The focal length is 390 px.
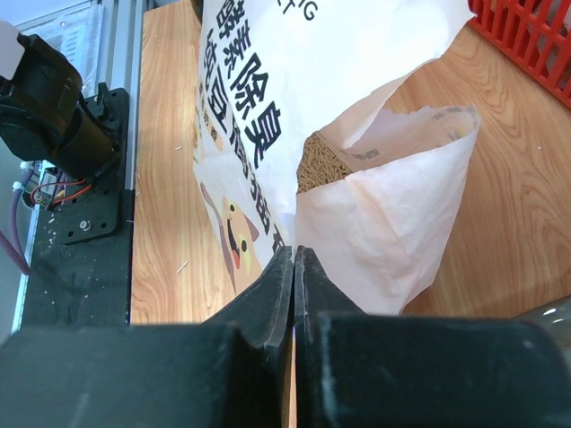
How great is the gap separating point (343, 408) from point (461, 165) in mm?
128

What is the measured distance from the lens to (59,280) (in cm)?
39.7

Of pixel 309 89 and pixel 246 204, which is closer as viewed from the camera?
pixel 309 89

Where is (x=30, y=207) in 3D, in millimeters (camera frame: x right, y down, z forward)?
(-294, -7, 448)

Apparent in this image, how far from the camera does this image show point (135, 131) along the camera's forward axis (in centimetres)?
46.2

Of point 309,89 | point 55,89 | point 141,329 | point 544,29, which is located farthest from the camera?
point 55,89

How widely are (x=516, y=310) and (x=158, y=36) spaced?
0.527 meters

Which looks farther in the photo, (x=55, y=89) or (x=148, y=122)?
(x=148, y=122)

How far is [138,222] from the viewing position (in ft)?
1.338

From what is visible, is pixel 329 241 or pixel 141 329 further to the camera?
pixel 329 241

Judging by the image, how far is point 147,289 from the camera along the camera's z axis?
0.374 m

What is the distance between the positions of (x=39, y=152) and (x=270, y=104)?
306 mm

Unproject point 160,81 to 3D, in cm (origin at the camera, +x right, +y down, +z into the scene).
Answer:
(-15.8, -16.8, 48.8)

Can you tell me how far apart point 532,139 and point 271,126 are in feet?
0.954

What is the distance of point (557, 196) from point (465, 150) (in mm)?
238

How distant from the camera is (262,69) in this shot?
0.161 m

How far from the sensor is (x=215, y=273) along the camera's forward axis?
0.362 m

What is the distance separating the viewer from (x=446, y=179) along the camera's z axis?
13.7cm

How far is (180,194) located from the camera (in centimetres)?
40.9

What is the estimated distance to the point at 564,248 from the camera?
0.962ft

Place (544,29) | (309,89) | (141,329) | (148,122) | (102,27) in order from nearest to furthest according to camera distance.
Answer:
1. (141,329)
2. (309,89)
3. (544,29)
4. (148,122)
5. (102,27)

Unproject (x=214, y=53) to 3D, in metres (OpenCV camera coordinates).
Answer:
(-0.037, -0.084, 0.200)

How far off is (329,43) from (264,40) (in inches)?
1.58
